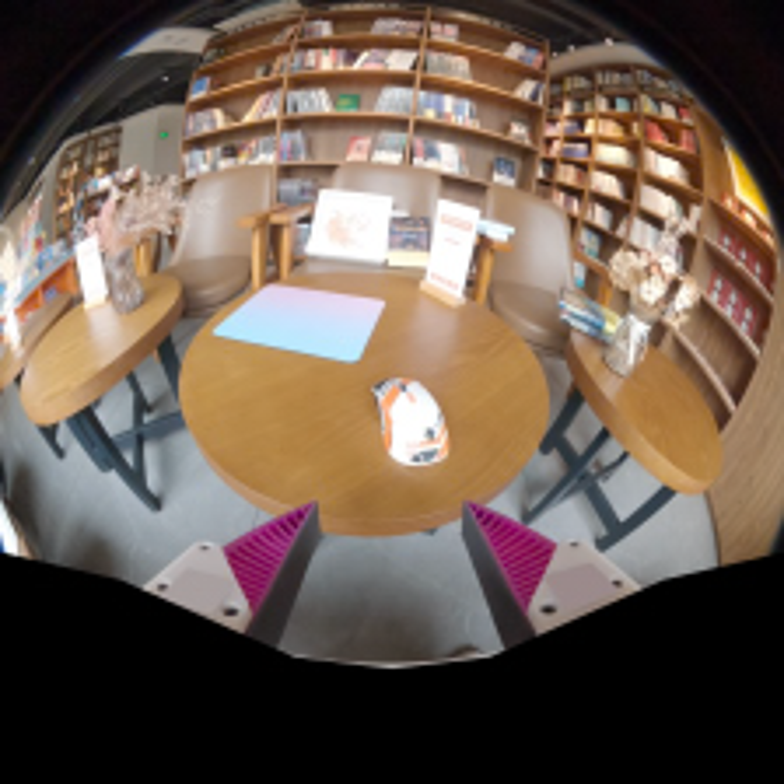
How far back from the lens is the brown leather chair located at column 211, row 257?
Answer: 101.6 centimetres
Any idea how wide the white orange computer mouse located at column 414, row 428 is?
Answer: 6.3 centimetres
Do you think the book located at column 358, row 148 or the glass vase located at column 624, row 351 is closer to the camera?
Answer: the glass vase
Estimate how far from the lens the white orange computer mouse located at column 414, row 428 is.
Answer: 30.8 centimetres
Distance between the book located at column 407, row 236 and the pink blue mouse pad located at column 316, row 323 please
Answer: 72.1 centimetres
